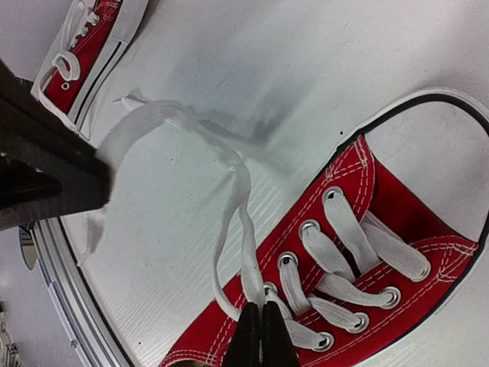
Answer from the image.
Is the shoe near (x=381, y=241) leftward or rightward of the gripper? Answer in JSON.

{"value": "right"}

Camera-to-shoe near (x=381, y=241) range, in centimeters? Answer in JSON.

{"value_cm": 10.3}

